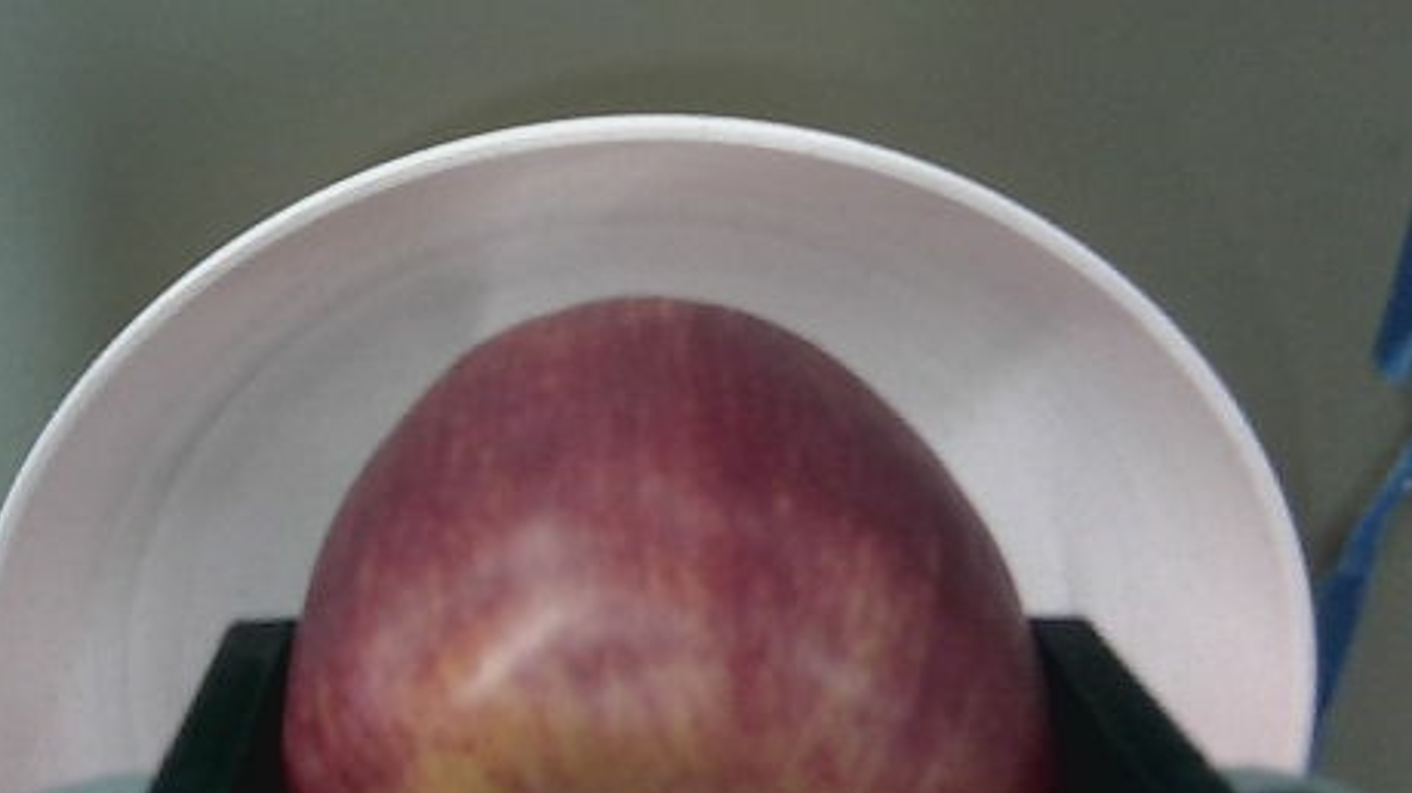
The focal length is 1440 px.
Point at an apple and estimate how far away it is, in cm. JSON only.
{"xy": [666, 742], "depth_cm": 11.1}
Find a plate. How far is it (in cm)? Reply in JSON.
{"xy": [173, 499], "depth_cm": 21.2}
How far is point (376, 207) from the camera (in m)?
0.18
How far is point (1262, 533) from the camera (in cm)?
20.0
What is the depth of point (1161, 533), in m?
0.21
